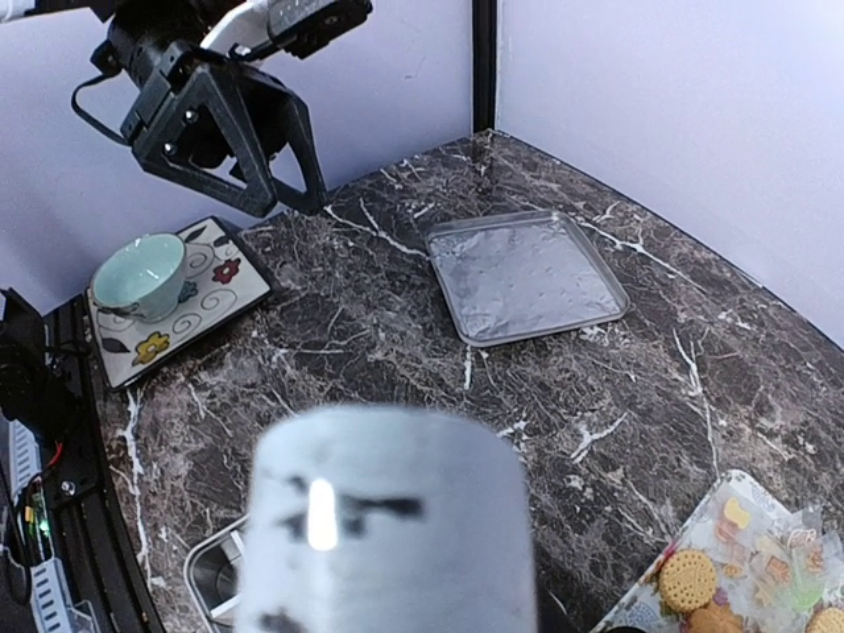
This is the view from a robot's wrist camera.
**Would the test x < width / 2 evaluate to true for the flower-patterned tray at <224, 286>?**
yes

**Would pushing the brown cookie at <687, 576> toward the gripper mean moving it rightward in the camera's view?**
no

